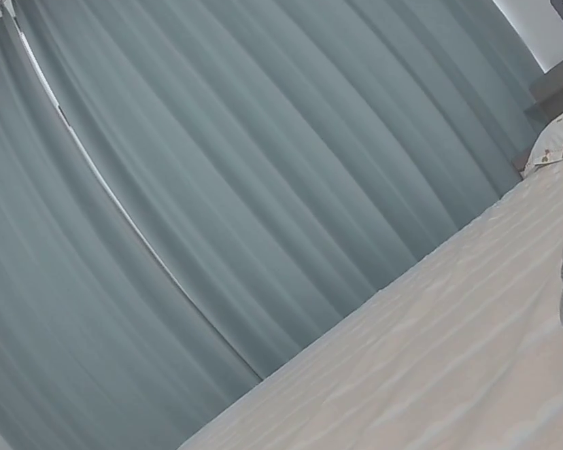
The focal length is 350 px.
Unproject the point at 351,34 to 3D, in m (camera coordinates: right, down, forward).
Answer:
(0.230, -0.756, 1.339)

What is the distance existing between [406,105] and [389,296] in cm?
80.6

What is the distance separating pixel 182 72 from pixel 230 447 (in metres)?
1.375

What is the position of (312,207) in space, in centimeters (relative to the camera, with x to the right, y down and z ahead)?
(11.3, -6.5, 134.5)

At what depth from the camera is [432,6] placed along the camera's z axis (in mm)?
1305

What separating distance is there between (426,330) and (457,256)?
306mm

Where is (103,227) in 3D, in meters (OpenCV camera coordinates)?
(-0.760, -0.016, 1.526)

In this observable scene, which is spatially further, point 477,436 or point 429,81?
point 429,81

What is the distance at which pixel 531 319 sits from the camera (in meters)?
0.271

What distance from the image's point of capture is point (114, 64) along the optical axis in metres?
1.546

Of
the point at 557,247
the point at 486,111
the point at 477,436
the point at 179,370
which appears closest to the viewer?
the point at 477,436

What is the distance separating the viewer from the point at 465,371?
11.26 inches

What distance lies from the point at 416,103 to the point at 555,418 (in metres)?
1.327

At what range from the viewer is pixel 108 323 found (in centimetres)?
152.2

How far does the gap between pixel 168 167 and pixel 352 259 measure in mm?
812

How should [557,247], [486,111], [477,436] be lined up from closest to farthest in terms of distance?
[477,436] < [557,247] < [486,111]

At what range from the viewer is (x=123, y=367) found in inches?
59.38

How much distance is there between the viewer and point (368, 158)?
4.309 feet

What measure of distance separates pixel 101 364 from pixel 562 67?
2.273 m

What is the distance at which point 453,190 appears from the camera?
1.247 metres

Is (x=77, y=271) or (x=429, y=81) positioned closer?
(x=429, y=81)

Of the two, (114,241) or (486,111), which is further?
(114,241)

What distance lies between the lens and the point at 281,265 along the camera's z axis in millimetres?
1359
